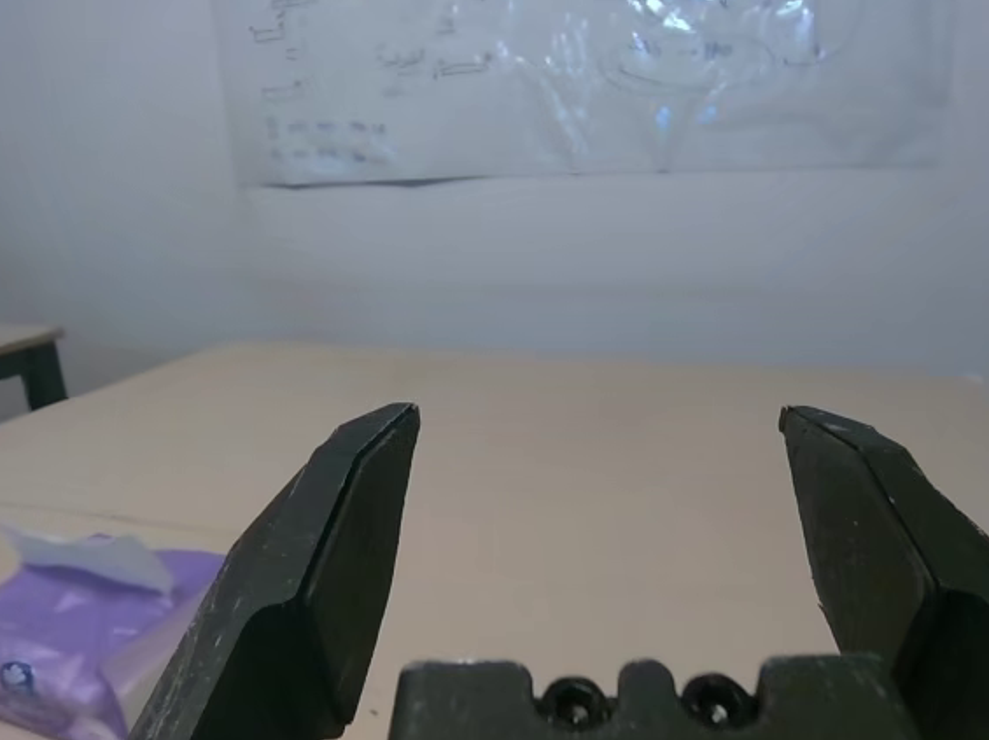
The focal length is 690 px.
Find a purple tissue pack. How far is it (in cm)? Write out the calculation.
Location: (72, 641)
Opposite edges: (45, 736), (113, 539)
Size in pixels = √((113 − 45)² + (736 − 539)²) = 208 px
True size ≈ 10.3 cm
Distance = focal length × true size / size in pixels = 690 × 10.3 / 208 = 34.2 cm
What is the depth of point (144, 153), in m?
1.554
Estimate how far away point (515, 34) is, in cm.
129.1
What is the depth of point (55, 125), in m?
1.589
